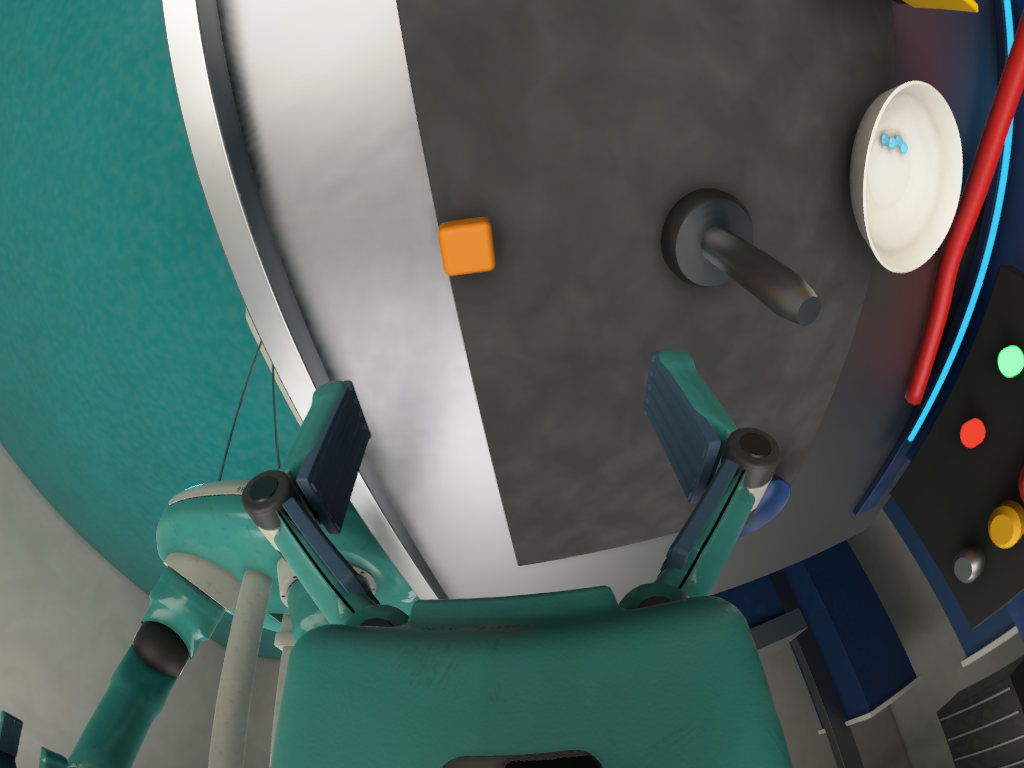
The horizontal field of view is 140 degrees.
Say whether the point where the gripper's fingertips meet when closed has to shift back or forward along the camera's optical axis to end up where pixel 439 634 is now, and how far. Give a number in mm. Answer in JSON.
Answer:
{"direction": "back", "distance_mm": 85}

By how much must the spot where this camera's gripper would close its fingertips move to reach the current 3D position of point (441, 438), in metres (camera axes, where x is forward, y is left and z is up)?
(0.201, 0.055, -0.041)

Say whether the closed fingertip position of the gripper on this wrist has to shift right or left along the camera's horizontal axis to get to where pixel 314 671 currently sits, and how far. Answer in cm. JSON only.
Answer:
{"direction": "left", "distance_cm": 2.5}

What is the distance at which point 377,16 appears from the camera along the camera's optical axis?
6.09 inches

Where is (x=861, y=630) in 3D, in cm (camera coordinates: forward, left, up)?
(181.4, -243.5, -171.7)

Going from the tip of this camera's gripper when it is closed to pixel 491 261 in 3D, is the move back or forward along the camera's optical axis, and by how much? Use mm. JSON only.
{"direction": "forward", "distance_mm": 93}

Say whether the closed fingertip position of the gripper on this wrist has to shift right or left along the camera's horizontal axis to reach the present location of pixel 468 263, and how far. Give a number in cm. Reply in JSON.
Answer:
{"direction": "left", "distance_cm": 2.2}

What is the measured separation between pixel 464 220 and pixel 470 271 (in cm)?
3.0

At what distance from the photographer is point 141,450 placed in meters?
1.478

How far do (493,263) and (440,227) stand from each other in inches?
1.44

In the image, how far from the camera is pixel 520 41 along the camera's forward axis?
0.169 meters

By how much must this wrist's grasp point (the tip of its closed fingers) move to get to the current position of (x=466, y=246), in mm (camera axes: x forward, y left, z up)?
(85, 22, 79)

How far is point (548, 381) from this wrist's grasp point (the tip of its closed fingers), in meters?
0.173

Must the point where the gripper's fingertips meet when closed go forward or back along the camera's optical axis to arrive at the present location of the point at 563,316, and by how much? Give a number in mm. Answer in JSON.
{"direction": "forward", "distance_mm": 139}

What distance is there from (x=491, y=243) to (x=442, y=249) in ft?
0.090

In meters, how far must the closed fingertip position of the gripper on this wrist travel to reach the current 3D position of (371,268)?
0.158

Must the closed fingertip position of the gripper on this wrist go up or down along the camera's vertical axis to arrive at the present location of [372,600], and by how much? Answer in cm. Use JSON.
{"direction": "down", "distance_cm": 4.4}

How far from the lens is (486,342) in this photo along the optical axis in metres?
0.281

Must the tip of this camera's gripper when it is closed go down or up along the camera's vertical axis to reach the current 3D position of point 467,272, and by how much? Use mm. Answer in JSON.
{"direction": "up", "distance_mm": 67}

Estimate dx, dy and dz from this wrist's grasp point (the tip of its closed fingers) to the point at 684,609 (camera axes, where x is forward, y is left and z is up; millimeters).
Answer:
(-86, -27, -29)
